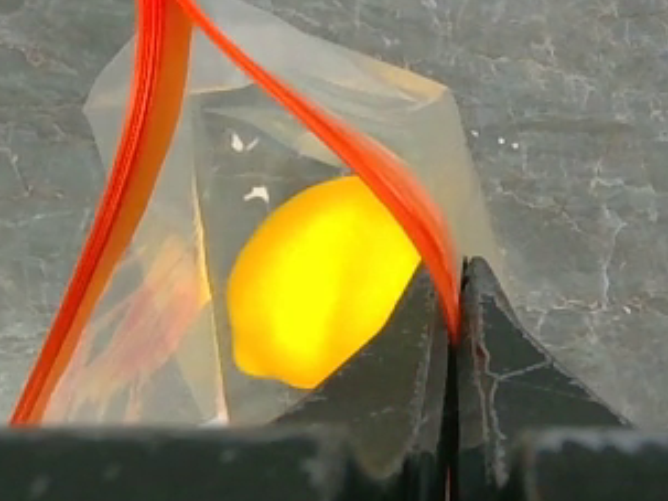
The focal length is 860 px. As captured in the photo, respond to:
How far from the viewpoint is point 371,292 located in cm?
31.3

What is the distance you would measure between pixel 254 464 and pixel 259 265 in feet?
0.941

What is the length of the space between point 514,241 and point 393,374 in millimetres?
320

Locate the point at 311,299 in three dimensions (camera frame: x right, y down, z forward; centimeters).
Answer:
(-0.7, 1.7, 31.4)

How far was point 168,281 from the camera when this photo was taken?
38.2 centimetres

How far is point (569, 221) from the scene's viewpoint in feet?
1.341

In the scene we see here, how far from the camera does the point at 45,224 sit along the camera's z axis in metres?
0.383

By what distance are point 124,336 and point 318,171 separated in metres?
0.107

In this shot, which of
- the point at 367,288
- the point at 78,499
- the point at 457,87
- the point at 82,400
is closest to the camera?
the point at 78,499

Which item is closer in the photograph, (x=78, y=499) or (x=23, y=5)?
(x=78, y=499)

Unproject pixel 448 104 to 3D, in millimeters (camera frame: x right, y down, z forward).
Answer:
(55, -70, 408)

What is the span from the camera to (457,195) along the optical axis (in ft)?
1.326

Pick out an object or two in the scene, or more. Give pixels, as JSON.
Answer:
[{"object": "zipper", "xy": [384, 182]}]

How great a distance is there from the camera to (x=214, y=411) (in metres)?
0.375

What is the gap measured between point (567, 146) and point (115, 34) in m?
0.218

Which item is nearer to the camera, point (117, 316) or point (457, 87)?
point (117, 316)

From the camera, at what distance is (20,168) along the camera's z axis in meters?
0.385

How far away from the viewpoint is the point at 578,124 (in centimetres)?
41.5
